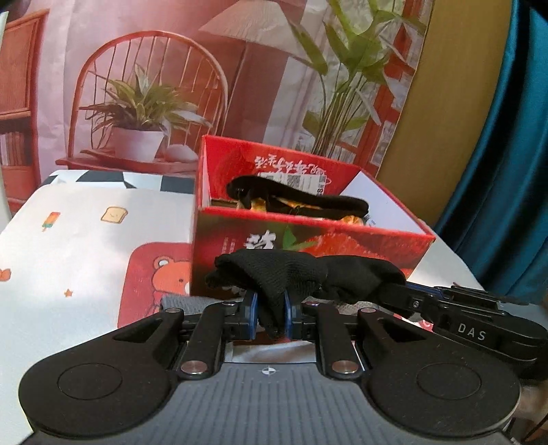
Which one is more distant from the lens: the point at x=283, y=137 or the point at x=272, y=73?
the point at x=283, y=137
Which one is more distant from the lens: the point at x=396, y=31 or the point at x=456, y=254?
the point at x=456, y=254
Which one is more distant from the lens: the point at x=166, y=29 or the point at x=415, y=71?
the point at x=415, y=71
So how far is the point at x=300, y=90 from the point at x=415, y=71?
39.0 centimeters
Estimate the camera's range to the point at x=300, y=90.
57.0 centimeters
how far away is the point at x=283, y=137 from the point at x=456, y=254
61.0 centimeters
